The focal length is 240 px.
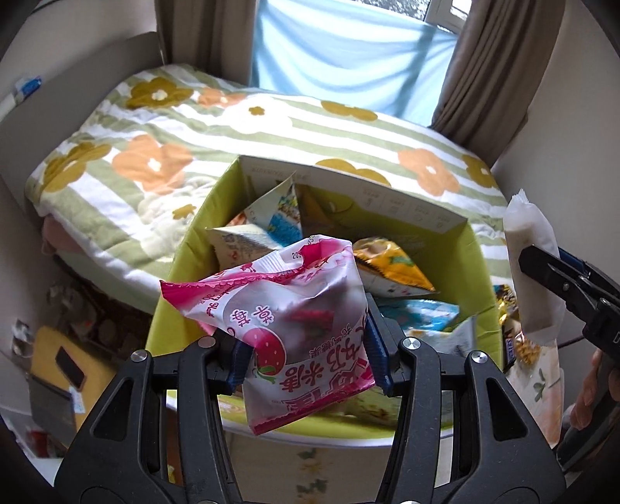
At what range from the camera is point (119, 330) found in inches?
27.81

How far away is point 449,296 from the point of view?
281 millimetres

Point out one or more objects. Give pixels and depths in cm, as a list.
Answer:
- pink strawberry bag [294,310]: 8.6 cm
- packets [391,268]: 24.5 cm
- yellow-green box [185,252]: 18.6 cm

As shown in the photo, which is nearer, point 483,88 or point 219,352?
point 219,352

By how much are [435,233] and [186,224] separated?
1.784ft

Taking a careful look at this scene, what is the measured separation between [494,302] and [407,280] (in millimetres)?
116

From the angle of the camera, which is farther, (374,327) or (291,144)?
(291,144)

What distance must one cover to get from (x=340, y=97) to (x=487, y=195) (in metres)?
0.962

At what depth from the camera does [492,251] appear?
694 millimetres

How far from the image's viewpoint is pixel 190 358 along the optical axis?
6.7cm

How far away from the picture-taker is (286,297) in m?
0.089

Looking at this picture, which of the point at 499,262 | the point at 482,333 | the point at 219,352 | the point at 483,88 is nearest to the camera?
the point at 219,352

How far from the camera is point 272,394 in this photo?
0.285 ft

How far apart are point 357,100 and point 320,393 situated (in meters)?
1.441

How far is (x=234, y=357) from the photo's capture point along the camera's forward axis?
0.245 feet

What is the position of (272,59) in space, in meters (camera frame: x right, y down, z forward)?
(-0.206, -1.003, 1.051)

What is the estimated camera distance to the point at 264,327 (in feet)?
0.266

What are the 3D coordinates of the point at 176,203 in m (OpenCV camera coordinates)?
(-0.368, -0.095, 0.579)
